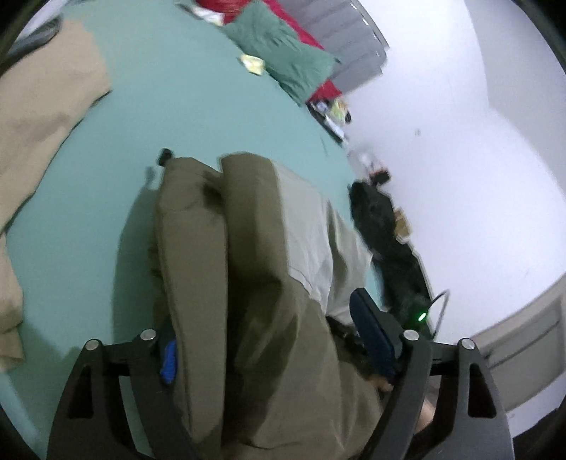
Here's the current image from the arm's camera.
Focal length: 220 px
From where the camera is, is the point at (406, 180) the more distant one compared to the point at (95, 259)?
=> Yes
distance camera the point at (270, 256)
=> 10.1 cm
If you stretched a string from the point at (270, 256) straight to the point at (406, 180), how long would it be?
=> 256.4 cm
